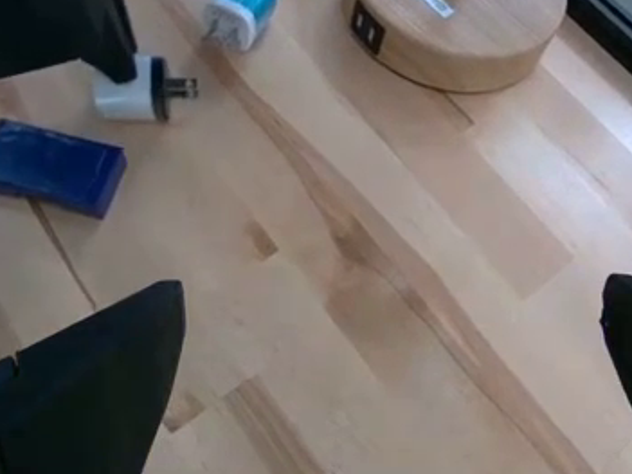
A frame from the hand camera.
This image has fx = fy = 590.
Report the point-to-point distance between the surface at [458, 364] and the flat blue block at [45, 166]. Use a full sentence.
The vector from the surface at [458, 364] to the flat blue block at [45, 166] has a length of 219 millimetres.
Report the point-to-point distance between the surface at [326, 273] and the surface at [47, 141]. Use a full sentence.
The vector from the surface at [326, 273] to the surface at [47, 141] has a length of 150 millimetres.
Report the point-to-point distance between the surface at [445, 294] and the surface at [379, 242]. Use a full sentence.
The vector from the surface at [445, 294] to the surface at [379, 242] has a length of 43 millimetres.
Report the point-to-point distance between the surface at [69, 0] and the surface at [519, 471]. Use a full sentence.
The vector from the surface at [69, 0] to the surface at [519, 471] has a length of 261 millimetres.
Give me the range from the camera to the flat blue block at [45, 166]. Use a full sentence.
The image puts the flat blue block at [45, 166] at a depth of 286 millimetres.
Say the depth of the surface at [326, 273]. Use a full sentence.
Looking through the camera, the surface at [326, 273] is about 297 millimetres away.
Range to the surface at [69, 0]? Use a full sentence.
The surface at [69, 0] lies at roughly 184 millimetres from the camera.
